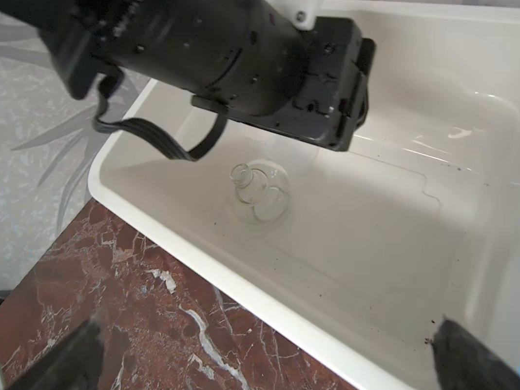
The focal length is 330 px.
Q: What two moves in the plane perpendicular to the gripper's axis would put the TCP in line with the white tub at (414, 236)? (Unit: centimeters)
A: 15.5 centimeters to the right, then 13.8 centimeters down
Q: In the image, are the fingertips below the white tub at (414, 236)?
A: yes
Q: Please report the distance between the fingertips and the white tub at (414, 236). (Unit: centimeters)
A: ~28.5 centimeters
